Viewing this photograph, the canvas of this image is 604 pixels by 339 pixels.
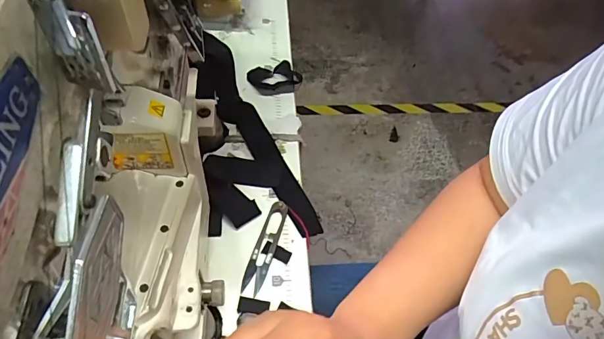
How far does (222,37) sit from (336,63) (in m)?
1.67

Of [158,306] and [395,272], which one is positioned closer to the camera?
[158,306]

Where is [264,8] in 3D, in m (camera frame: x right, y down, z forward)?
(-0.063, -0.270, 0.733)

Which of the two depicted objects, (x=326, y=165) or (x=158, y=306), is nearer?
(x=158, y=306)

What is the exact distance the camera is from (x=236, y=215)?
46.8 cm

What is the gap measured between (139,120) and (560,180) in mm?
284

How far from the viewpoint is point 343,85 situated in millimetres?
2082

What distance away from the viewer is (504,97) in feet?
6.09

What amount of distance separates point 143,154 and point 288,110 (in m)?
0.28

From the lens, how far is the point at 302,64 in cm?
230.7

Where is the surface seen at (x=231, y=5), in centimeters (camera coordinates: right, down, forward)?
(-5.9, -13.6, 36.2)

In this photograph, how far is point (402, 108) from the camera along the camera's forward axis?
6.467ft

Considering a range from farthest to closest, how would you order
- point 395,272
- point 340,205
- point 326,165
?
point 326,165, point 340,205, point 395,272

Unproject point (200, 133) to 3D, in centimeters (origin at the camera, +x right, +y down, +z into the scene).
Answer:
(-11.8, -4.2, 50.8)

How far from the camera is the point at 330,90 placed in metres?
2.05

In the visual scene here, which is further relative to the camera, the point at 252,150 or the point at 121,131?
the point at 252,150

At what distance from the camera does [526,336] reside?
28.1 cm

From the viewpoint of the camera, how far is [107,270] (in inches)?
5.81

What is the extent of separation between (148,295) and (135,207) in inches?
2.54

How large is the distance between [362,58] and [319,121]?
577 millimetres

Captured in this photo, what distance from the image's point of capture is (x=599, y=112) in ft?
0.89

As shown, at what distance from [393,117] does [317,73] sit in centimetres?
53.9

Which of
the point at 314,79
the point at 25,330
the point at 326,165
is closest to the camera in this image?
the point at 25,330
